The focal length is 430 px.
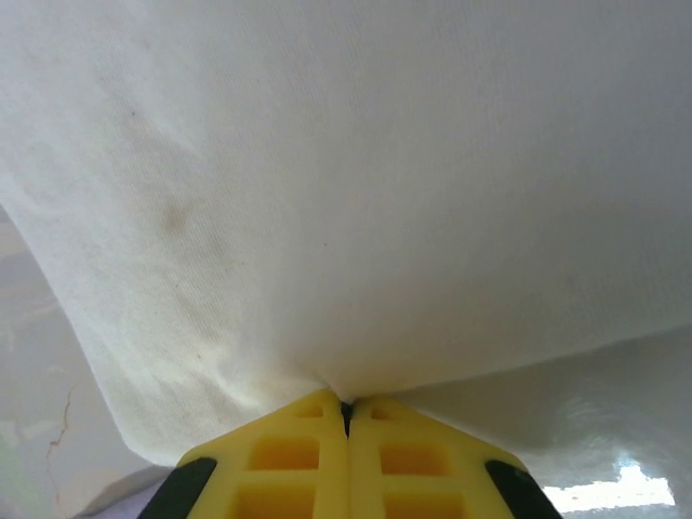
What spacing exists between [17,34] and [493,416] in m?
0.132

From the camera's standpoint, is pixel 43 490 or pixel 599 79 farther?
pixel 43 490

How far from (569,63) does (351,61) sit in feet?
0.100

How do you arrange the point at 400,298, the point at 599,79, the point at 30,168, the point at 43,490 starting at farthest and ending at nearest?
the point at 43,490, the point at 30,168, the point at 400,298, the point at 599,79

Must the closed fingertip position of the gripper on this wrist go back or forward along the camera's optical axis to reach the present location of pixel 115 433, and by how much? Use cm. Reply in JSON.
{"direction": "forward", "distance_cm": 7.3}

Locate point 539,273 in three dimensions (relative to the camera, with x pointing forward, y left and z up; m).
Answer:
(0.066, -0.031, -0.002)

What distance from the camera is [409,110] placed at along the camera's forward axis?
0.065 m

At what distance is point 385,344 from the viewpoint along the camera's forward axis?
82mm

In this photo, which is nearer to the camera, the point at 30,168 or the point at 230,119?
the point at 230,119

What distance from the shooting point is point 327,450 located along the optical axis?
2.62 inches

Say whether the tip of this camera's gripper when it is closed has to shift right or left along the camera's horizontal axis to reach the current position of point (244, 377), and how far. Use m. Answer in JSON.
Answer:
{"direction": "left", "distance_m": 0.024}

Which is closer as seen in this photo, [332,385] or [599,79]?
[599,79]

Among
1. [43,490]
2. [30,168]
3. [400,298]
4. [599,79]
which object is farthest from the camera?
[43,490]

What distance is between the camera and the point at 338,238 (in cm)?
7.5

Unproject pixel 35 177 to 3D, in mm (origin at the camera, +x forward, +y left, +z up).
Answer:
(104, 77, 20)

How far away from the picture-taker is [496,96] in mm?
61

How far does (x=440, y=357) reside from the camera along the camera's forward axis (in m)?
0.081

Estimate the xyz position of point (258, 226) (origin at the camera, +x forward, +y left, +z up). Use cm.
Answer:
(8.1, 1.6, 0.6)

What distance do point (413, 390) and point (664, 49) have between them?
0.069m

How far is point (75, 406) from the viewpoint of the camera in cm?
17.8

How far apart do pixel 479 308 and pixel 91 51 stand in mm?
94

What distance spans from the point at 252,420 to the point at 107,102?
78mm

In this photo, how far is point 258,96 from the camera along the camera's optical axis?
0.074 m

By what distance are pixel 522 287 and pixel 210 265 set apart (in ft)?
0.201

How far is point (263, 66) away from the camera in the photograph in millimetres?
72

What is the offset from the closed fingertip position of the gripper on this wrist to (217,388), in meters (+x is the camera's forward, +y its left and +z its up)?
(0.007, 0.031, 0.003)

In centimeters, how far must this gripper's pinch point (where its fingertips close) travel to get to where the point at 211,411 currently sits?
3.5
